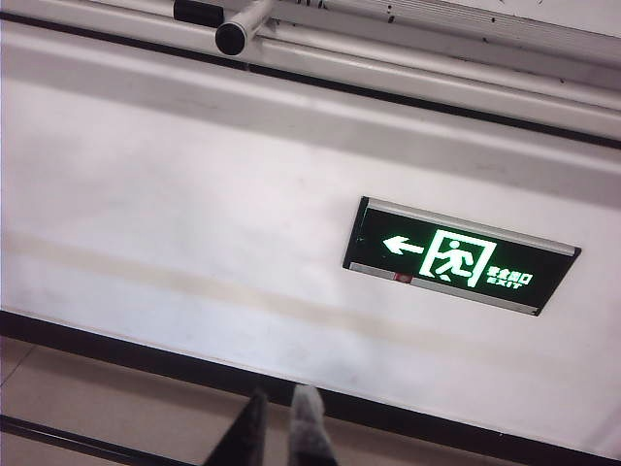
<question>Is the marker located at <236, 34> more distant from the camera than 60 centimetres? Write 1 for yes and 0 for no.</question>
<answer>0</answer>
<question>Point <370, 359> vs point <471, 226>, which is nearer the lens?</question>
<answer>Point <471, 226> is the nearer one.</answer>
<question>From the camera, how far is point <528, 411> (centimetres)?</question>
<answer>102.7 centimetres.</answer>
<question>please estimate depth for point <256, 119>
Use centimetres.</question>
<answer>Its depth is about 70.5 centimetres.</answer>
